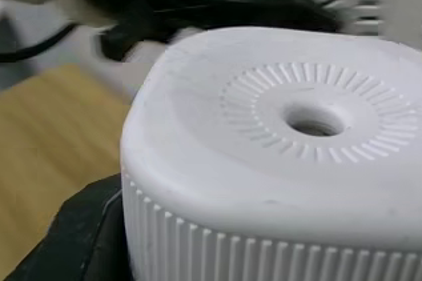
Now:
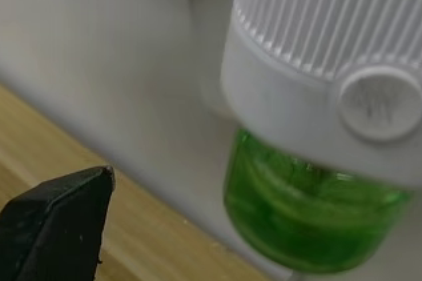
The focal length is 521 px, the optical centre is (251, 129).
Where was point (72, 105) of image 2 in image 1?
hidden
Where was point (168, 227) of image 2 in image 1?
hidden
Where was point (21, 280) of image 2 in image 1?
on the gripper
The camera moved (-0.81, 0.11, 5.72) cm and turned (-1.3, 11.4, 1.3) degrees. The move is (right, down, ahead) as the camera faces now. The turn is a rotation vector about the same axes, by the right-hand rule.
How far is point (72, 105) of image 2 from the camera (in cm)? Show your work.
Match in image 1: hidden, so can't triangulate
Estimated depth ≈ 42.6 cm
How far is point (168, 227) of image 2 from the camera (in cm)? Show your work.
Match in image 1: hidden, so can't triangulate
Estimated depth ≈ 38.5 cm
